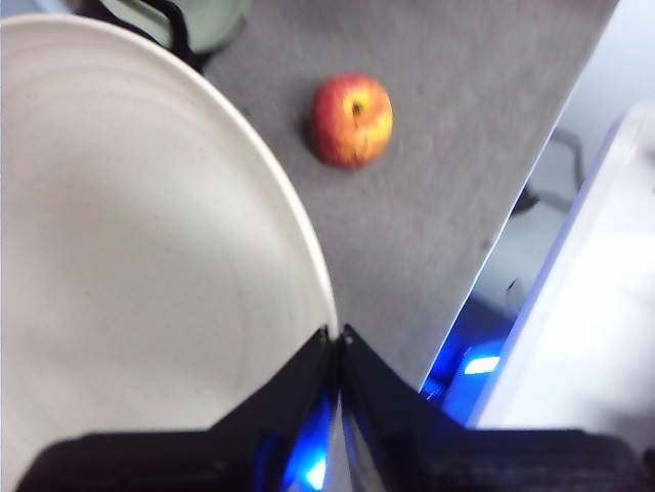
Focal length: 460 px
**Question:** Find a plate. Give the pixel, then the depth in millimetres. If it isn't there, say null.
**Answer:** (132, 257), 174 mm

**Question:** So is pixel (469, 59) further from the camera than 1000 mm, would you say? Write 1 for yes and 0 for no.
**Answer:** 0

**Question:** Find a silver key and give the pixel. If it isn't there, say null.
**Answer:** null

**Question:** Can you tell how far pixel (445, 234) is from the camera? (Unit: millimetres)
**Answer:** 420

